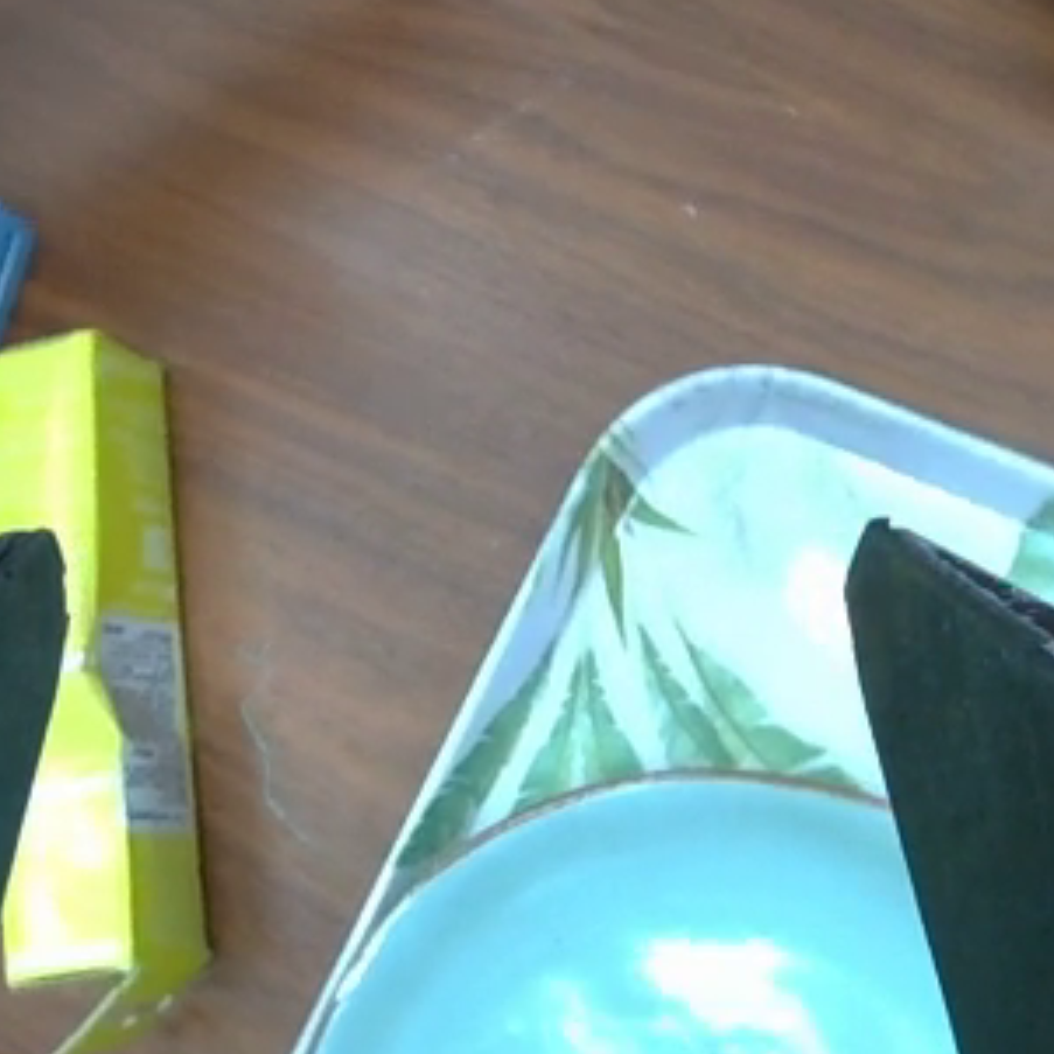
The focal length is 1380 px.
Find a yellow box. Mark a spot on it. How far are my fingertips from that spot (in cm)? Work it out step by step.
Where the fingertips would meet: at (452, 552), depth ≈ 14.9 cm
Yellow box: at (106, 887), depth ≈ 31.5 cm
Ahead = object depth − fingertip depth = 31.5 − 14.9 = 16.6 cm
Right of the fingertips ≈ -8.1 cm
Down from the fingertips ≈ 9.7 cm
Total distance = √(ahead² + right² + down²) = √(16.6² + (-8.1)² + 9.7²) = 20.9 cm
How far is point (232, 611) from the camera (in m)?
0.368
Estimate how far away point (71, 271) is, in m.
0.407
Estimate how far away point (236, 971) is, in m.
0.344
